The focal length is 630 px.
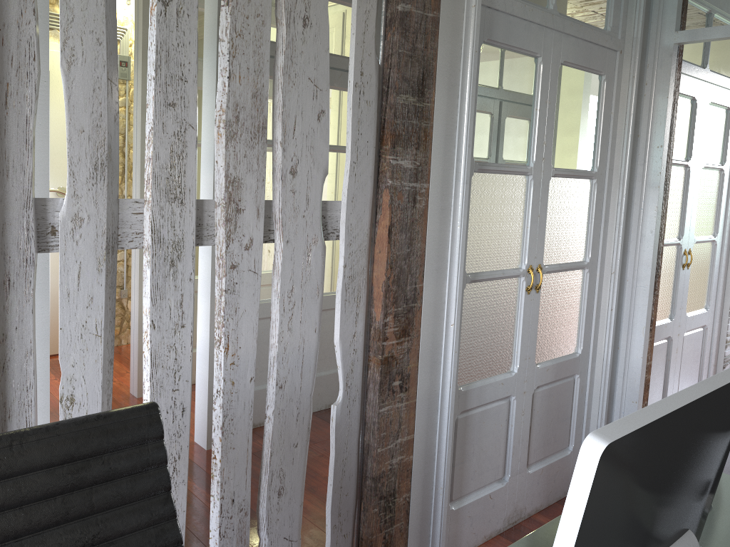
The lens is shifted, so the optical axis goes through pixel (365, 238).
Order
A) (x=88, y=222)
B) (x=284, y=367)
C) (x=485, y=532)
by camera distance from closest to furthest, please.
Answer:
1. (x=88, y=222)
2. (x=284, y=367)
3. (x=485, y=532)

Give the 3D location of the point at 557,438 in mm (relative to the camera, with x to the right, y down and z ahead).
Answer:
(889, 924, 2910)

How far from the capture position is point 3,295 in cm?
130

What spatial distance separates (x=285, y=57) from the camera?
169 cm

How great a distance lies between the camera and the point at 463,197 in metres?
2.14

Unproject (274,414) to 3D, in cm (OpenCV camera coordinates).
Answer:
(-26, 51, 180)

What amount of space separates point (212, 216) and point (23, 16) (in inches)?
23.7

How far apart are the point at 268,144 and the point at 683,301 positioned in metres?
2.54

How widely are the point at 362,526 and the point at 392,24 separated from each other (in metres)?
1.62

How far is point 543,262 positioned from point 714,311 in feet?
6.65

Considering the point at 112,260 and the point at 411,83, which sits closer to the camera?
the point at 112,260

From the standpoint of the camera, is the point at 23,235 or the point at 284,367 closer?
the point at 23,235

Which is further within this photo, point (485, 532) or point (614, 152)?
point (614, 152)

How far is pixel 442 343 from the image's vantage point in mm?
2193

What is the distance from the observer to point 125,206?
1470 mm

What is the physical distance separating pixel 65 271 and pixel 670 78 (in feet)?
8.69

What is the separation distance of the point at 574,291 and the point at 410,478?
1213 mm

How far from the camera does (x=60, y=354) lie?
4.57 feet

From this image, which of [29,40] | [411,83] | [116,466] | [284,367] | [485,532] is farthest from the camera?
[485,532]

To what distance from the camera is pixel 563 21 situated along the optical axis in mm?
2525

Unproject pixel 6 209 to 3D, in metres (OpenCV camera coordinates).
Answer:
(-0.73, -0.06, 1.29)

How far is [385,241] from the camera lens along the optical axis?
197cm

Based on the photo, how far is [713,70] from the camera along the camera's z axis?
3.64m
